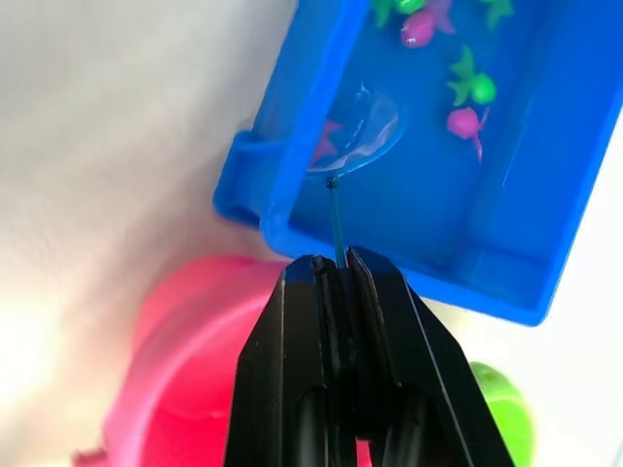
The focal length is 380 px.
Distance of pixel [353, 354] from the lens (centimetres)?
6.3
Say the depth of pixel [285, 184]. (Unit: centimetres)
13.1
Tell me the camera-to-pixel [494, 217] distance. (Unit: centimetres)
25.1
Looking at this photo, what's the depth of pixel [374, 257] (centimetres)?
8.1
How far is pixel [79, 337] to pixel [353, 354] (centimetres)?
17.2
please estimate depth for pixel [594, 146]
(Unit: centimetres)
21.6
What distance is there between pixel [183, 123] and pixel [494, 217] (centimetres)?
20.1
